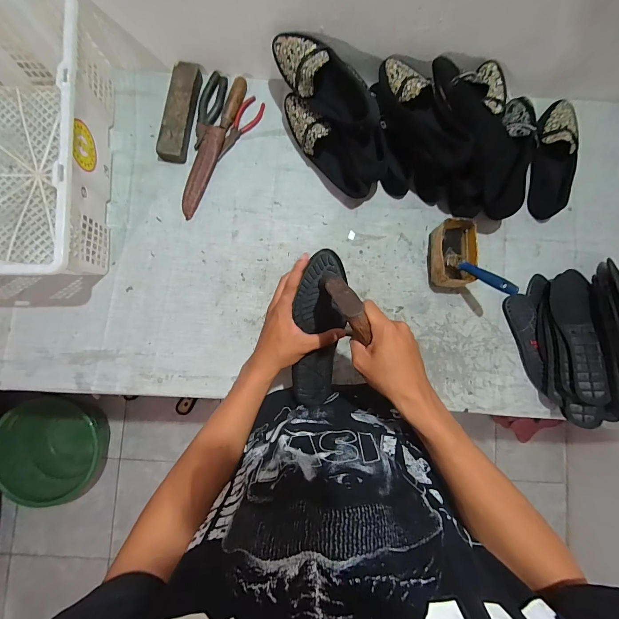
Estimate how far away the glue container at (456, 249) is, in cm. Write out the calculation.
Edges: (453, 218), (453, 289)
Physical size across the line of sight ≈ 14.2 cm
Size in pixels = 289 − 218 = 71 px
Focal length ≈ 310 px
Distance from the camera = focal length × physical size ÷ size in pixels = 310 × 14.2 ÷ 71 = 62.0 cm
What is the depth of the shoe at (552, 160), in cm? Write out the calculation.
Edges: (562, 99), (543, 221)
Physical size across the line of sight ≈ 25.6 cm
Size in pixels = √((562 − 543)² + (221 − 99)²) = 123 px
Distance from the camera = focal length × physical size ÷ size in pixels = 310 × 25.6 ÷ 123 = 64.5 cm
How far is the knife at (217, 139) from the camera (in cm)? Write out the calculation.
Edges: (242, 76), (184, 217)
Physical size across the line of sight ≈ 31.7 cm
Size in pixels = √((242 − 184)² + (217 − 76)²) = 152 px
Distance from the camera = focal length × physical size ÷ size in pixels = 310 × 31.7 ÷ 152 = 64.7 cm
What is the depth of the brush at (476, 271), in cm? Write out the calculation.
Edges: (445, 255), (517, 294)
Physical size across the line of sight ≈ 15.1 cm
Size in pixels = √((517 − 445)² + (294 − 255)²) = 82 px
Distance from the camera = focal length × physical size ÷ size in pixels = 310 × 15.1 ÷ 82 = 57.1 cm
